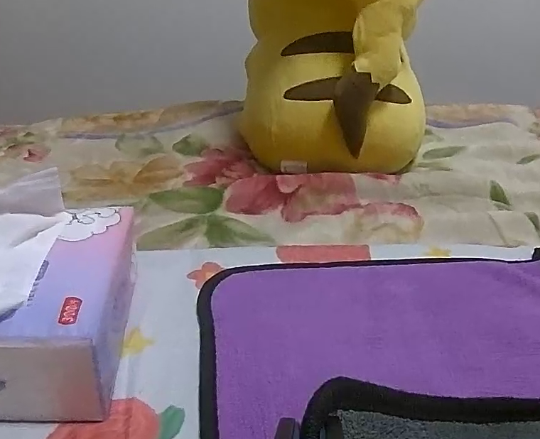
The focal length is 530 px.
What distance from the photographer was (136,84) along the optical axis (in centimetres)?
154.4

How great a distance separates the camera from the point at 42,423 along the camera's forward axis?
0.247 metres

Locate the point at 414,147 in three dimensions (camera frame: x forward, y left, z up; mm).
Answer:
(645, -179, 94)

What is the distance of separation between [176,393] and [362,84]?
1.336ft

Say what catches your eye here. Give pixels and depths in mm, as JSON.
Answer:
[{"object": "tissue box", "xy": [39, 328], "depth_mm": 231}, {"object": "yellow plush toy", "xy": [344, 23], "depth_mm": 583}, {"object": "purple towel", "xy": [401, 321], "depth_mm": 329}]

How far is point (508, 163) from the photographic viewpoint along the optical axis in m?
0.728

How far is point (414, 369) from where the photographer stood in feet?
0.943

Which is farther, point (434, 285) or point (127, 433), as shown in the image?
point (434, 285)

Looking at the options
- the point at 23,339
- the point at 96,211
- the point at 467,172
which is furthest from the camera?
the point at 467,172

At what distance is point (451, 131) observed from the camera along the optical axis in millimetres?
827

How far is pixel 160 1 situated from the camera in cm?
144.9

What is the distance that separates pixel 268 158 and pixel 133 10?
3.467 ft

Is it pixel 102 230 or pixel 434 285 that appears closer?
pixel 102 230

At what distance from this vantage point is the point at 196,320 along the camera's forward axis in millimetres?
335

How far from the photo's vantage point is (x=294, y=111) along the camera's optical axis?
1.969ft

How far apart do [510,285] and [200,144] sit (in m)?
0.481

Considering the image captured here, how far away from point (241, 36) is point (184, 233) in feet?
3.843

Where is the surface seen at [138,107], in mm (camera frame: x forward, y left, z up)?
(1571, 401, 350)
